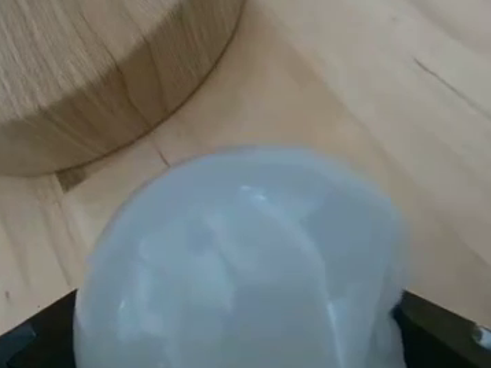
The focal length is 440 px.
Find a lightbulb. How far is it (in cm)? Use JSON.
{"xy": [237, 298], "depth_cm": 6.9}
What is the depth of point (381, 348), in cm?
7.6
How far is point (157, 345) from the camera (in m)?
0.068
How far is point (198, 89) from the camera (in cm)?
14.8
